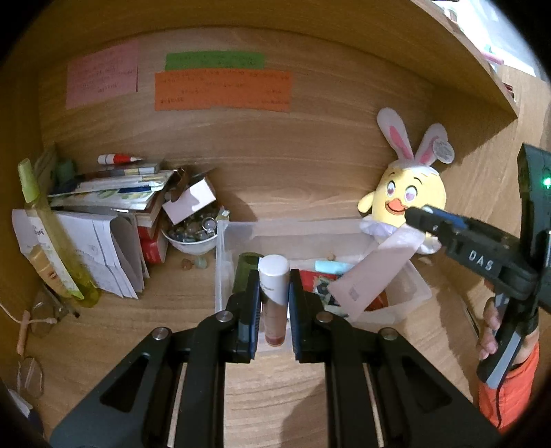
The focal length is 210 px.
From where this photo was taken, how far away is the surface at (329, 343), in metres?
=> 0.067
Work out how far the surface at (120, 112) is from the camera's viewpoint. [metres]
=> 0.227
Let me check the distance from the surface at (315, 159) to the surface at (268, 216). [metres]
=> 0.140
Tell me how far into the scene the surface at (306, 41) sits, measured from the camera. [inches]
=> 9.1
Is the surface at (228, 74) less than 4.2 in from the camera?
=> No.
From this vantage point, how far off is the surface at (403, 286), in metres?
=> 0.258
